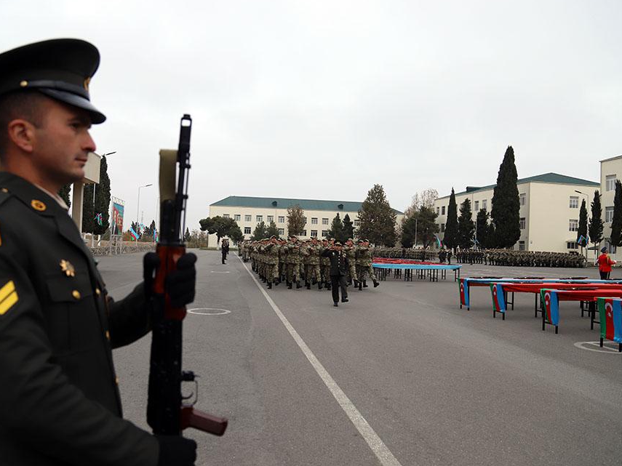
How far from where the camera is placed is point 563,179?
81.2 m

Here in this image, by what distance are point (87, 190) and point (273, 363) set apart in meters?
45.6

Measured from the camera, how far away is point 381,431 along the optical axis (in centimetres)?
461

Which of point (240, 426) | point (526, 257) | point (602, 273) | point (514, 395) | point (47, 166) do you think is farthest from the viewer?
point (526, 257)

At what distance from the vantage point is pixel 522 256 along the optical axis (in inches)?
2205

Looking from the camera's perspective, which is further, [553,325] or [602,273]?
[602,273]

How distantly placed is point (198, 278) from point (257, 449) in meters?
19.3

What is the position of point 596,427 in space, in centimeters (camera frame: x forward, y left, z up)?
(502, -272, -186)

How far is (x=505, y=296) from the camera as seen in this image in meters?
13.3

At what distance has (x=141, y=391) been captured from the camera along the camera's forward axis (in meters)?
5.54

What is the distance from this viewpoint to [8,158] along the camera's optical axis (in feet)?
4.91

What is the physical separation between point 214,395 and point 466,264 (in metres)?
52.2

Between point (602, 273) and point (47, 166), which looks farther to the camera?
point (602, 273)

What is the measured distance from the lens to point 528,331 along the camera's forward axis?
1119 cm

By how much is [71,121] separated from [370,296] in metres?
17.2

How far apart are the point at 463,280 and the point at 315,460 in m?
12.1

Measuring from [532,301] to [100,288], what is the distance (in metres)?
18.6

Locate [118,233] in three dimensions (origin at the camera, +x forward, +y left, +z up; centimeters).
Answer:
(4715, 1792, -7)

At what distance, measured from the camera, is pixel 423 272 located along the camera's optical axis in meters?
33.4

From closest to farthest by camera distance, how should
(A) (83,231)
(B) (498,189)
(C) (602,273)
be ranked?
(C) (602,273)
(A) (83,231)
(B) (498,189)

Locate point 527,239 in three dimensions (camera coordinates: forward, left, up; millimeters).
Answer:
(75523, -31185, -954)

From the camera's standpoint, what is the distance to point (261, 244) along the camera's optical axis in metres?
25.4
